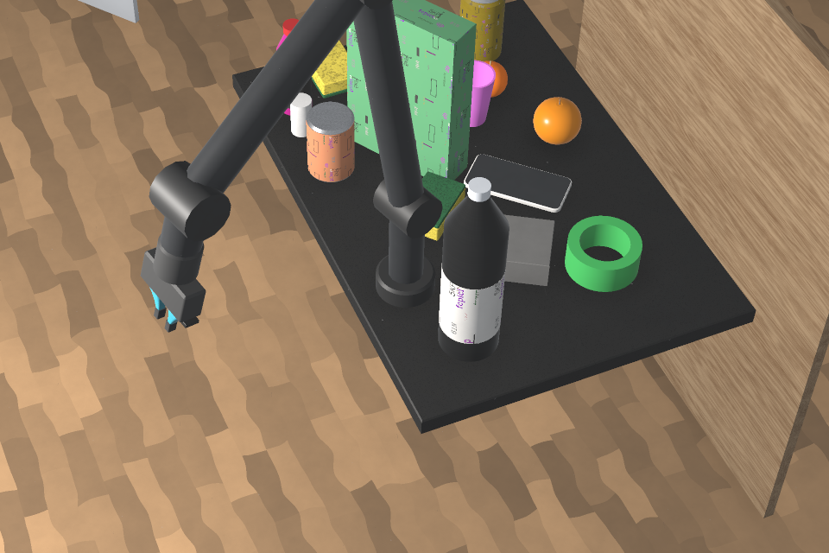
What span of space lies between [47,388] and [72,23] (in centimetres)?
105.9

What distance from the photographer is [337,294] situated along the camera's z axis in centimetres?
327.8

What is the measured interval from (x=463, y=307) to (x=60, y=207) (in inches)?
54.48

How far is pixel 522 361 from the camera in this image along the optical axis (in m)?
2.39

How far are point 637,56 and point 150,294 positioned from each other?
3.486ft

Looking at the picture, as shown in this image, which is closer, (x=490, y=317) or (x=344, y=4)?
(x=344, y=4)

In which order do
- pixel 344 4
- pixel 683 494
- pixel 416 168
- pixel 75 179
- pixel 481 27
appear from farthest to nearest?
pixel 75 179 → pixel 683 494 → pixel 481 27 → pixel 416 168 → pixel 344 4

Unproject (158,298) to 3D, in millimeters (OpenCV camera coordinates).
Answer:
(-322, 28, 2102)

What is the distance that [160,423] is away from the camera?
10.027 feet

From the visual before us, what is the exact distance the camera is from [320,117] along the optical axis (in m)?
2.56

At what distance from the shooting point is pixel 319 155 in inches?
101.43

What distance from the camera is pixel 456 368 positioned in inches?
93.49

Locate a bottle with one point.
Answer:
(472, 275)

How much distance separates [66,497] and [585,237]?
3.509 feet

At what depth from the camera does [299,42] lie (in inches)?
76.97

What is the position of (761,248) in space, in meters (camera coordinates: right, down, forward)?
(0.555, -0.045, 2.676)

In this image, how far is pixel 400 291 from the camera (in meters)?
2.42

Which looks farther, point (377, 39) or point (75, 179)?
point (75, 179)

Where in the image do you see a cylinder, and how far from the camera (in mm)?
(300,114), 2650 mm
